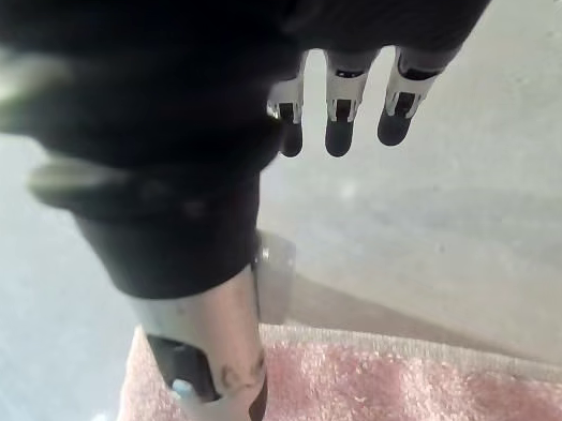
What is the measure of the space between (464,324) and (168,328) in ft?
0.594

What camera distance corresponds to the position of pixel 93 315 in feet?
0.805

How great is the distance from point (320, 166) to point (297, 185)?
21 mm

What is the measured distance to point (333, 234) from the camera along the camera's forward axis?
0.713 feet

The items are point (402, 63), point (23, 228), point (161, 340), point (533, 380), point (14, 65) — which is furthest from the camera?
point (23, 228)

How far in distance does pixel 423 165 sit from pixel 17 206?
340 millimetres

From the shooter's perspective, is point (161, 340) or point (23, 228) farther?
point (23, 228)

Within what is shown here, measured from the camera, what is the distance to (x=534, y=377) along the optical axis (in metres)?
0.163

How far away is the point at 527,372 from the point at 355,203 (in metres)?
0.135

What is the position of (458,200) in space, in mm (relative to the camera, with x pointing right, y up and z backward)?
(112, 6, -204)

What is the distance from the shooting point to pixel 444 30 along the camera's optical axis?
0.067 m

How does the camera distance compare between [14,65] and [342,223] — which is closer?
[14,65]

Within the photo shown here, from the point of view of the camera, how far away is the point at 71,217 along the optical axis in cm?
27.8

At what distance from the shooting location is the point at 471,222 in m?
0.198

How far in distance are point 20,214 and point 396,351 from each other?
0.326 meters

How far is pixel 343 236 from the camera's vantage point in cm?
21.5

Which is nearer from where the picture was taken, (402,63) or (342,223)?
(402,63)

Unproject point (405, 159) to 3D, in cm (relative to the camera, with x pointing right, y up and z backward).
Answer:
(8.5, 3.5, -22.0)

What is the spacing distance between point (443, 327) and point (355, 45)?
0.570 feet

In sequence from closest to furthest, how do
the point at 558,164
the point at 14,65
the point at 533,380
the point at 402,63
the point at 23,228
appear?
the point at 14,65 → the point at 402,63 → the point at 533,380 → the point at 558,164 → the point at 23,228

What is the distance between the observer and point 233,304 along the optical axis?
0.065 metres

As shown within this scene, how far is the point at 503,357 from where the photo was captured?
0.559ft

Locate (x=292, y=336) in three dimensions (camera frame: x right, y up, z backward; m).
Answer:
(0.007, -0.079, -0.197)
